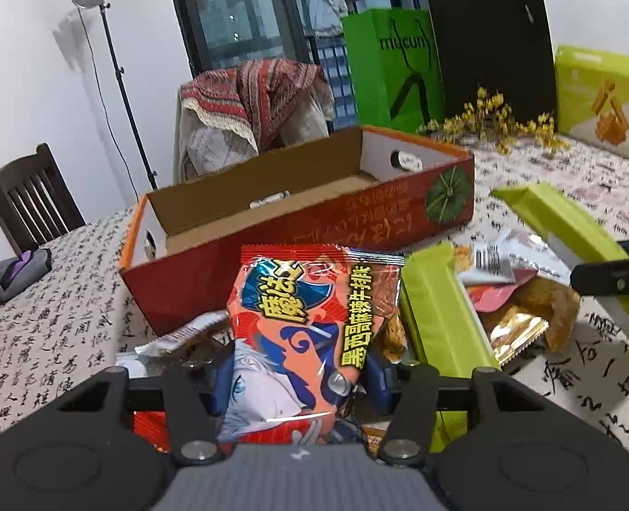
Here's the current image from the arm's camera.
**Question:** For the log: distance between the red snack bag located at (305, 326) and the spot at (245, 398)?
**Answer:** about 4.8cm

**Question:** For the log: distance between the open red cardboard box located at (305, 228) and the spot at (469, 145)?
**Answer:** about 45.1cm

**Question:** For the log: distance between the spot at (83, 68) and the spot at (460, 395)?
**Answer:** about 201.2cm

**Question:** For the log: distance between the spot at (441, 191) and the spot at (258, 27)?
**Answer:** about 205.6cm

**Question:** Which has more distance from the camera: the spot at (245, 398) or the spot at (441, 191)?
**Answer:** the spot at (441, 191)

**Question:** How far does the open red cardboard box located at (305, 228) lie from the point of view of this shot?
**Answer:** about 26.7cm

